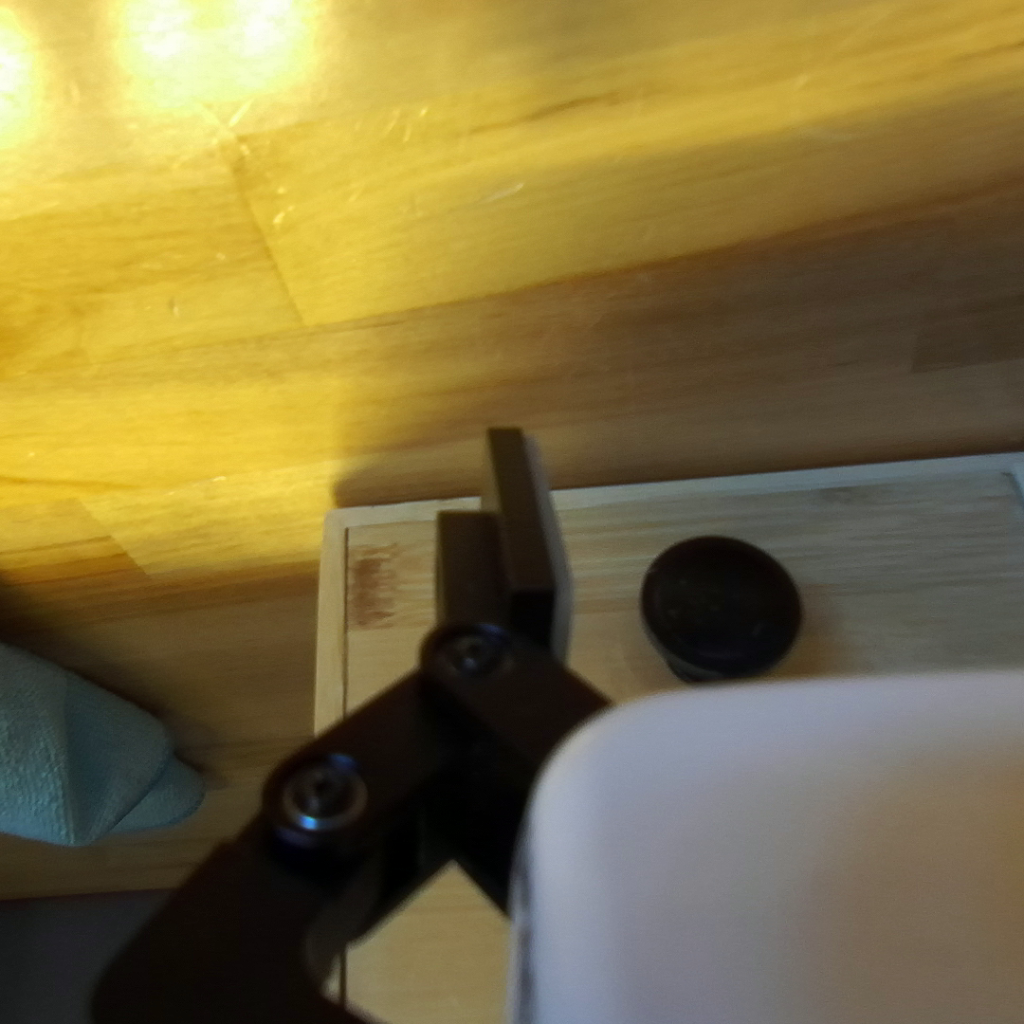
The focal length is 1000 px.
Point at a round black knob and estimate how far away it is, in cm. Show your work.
Pixel: (721, 604)
Opposite edges: (641, 612), (800, 602)
Size in pixels = √((800 - 641)² + (612 - 602)²) = 159 px
Real size ≈ 3.0 cm
Distance from the camera = focal length · real size / size in pixels = 1000 · 3.0 / 159 = 18.9 cm
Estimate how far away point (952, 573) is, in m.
0.216
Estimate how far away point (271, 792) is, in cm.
9.1
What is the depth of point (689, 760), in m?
0.071
